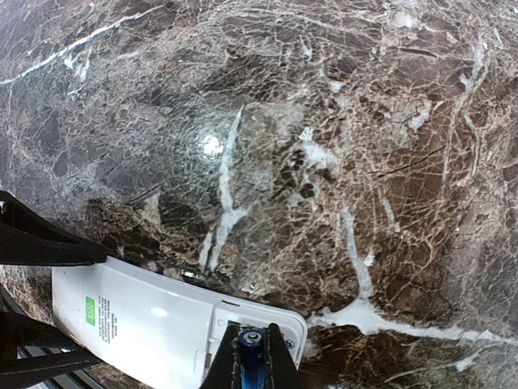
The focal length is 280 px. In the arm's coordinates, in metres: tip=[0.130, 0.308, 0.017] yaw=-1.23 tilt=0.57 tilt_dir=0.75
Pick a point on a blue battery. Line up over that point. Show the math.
Blue battery: at (251, 338)
Going straight down, the gripper lands at: (252, 336)
Gap right in the picture ~ 0.003 m
Gap up in the picture ~ 0.004 m
Picture right, in the arm's axes = (cos(yaw), sin(yaw)) = (cos(-1.23), sin(-1.23)) = (0.334, -0.942)
Picture up, in the arm's axes = (-sin(yaw), cos(yaw)) = (0.942, 0.334)
Move = gap right * picture right + gap up * picture up = 0.003 * (0.334, -0.942) + 0.004 * (0.942, 0.334) = (0.005, -0.001) m
Target = tip + move = (0.130, 0.308) + (0.005, -0.001) = (0.135, 0.307) m
Length of the move = sqrt(0.005**2 + (-0.001)**2) = 0.005 m
Lined up before the move (within 0.02 m)? 0.005 < 0.02, so yes
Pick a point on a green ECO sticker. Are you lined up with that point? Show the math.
Green ECO sticker: at (91, 304)
Going straight down, the gripper lands at: (252, 336)
Gap right in the picture ~ -0.082 m
Gap up in the picture ~ 0.000 m
Picture right, in the arm's axes = (cos(yaw), sin(yaw)) = (cos(-1.23), sin(-1.23)) = (0.334, -0.942)
Picture up, in the arm's axes = (-sin(yaw), cos(yaw)) = (0.942, 0.334)
Move = gap right * picture right + gap up * picture up = -0.082 * (0.334, -0.942) + 0.000 * (0.942, 0.334) = (-0.027, 0.077) m
Target = tip + move = (0.130, 0.308) + (-0.027, 0.077) = (0.103, 0.385) m
Length of the move = sqrt((-0.027)**2 + 0.077**2) = 0.082 m
Lined up (within 0.02 m)? 0.082 >= 0.02, so no
